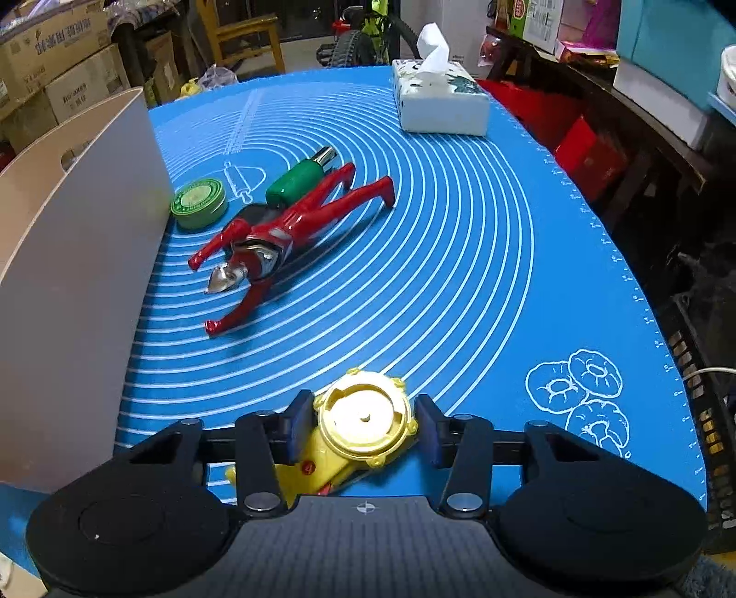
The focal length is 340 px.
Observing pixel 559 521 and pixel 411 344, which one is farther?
pixel 411 344

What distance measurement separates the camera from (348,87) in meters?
0.40

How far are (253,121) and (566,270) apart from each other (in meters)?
0.38

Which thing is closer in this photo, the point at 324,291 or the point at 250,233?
the point at 250,233

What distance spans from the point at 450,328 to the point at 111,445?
0.21 m

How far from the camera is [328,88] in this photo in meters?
0.40

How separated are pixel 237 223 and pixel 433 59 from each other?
0.25m

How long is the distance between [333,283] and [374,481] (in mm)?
120

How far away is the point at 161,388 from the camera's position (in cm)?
17.7

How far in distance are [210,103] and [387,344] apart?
1.614 feet

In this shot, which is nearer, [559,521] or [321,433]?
[559,521]

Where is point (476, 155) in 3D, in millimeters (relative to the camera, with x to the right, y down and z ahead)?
(107, -164, 293)

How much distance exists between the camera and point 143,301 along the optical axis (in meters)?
0.20

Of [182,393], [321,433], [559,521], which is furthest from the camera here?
[182,393]

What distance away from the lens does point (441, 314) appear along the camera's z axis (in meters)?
0.20

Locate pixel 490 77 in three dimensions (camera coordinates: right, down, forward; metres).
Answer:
(0.438, -0.871, 0.921)

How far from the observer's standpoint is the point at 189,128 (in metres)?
0.37

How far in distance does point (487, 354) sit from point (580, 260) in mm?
121

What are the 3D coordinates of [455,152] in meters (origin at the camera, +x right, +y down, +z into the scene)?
(0.086, -0.167, 0.295)

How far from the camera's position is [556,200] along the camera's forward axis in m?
0.26

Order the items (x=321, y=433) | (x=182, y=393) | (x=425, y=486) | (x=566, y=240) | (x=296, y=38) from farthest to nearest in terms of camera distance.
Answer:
(x=296, y=38) → (x=566, y=240) → (x=182, y=393) → (x=425, y=486) → (x=321, y=433)

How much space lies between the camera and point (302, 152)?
0.990ft

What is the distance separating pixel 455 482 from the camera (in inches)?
2.55
